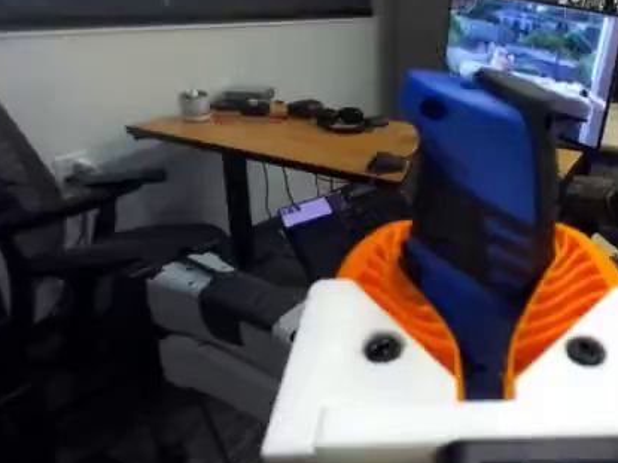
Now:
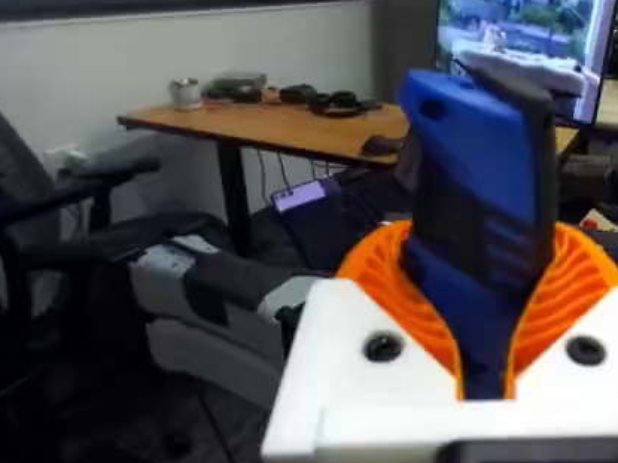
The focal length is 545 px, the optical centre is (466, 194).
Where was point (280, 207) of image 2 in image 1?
[287, 223]
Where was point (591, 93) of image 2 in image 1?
[597, 117]
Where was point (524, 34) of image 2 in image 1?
[532, 58]
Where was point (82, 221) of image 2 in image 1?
[87, 229]
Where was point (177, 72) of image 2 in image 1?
[185, 84]
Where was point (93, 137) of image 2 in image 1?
[101, 146]
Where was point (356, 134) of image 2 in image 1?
[363, 151]
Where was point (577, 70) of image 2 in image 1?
[583, 95]
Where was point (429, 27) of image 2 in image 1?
[437, 47]
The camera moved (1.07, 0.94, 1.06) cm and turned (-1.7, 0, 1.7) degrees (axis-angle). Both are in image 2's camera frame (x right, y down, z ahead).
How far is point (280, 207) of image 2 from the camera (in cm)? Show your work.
Same point in image 1: (287, 223)
Lens distortion: small
With the camera's turn undone = (287, 223) rotated by (1.7, 0, -1.7) degrees = (288, 212)
Parallax in x = 288 - 280 = 8 px, too small to triangulate
Depth ~ 110.6 cm
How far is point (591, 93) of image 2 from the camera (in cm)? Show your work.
Same point in image 1: (597, 117)
Lens distortion: small
With the camera's turn undone = (597, 117) rotated by (1.7, 0, -1.7) degrees = (595, 97)
Parallax in x = 595 - 591 = 4 px, too small to triangulate
Depth ~ 142.7 cm
